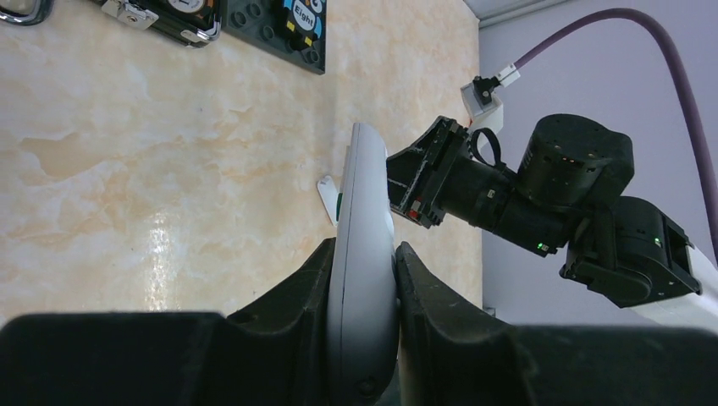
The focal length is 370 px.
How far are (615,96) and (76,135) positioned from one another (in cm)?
90.2

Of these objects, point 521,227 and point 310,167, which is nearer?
point 521,227

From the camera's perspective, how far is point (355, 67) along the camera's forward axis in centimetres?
49.0

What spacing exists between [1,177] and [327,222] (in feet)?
0.930

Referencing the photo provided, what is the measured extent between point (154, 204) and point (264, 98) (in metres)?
0.151

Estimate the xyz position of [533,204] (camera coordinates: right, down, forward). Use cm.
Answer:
(14.1, 0.1, 30.3)

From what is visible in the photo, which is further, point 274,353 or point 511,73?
point 511,73

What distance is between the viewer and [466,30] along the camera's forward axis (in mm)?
818

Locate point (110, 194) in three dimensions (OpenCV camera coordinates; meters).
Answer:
(-0.182, -0.006, 0.259)

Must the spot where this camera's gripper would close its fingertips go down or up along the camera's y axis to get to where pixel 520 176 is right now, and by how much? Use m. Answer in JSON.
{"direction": "up", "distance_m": 0.040}

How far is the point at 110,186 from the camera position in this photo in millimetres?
259

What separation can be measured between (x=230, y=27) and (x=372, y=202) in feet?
0.927

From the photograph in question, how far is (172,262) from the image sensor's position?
0.292m

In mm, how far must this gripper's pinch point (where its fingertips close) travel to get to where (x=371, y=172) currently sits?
33

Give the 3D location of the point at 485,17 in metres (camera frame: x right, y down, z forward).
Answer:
(0.303, -0.468, 0.913)

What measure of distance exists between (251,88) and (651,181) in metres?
0.769

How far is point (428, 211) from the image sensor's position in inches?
13.14

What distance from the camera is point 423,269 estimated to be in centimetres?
11.3

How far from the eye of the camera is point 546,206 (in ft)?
0.938

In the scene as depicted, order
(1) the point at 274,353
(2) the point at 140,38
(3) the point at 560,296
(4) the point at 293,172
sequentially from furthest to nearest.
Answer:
1. (3) the point at 560,296
2. (4) the point at 293,172
3. (2) the point at 140,38
4. (1) the point at 274,353

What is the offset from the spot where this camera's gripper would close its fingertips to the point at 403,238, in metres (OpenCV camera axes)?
(0.060, 0.037, 0.424)

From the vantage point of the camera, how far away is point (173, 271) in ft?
0.960

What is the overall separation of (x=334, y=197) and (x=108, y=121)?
0.797ft

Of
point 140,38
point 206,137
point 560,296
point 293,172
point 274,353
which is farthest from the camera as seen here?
point 560,296

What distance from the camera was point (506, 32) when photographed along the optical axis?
35.53 inches

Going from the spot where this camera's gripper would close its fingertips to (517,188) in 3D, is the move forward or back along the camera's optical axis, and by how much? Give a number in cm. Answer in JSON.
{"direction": "forward", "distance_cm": 14.6}
